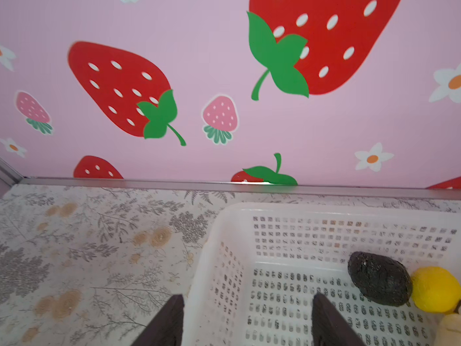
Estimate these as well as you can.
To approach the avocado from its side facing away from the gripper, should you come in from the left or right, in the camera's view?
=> right
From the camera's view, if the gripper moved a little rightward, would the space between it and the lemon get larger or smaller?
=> smaller
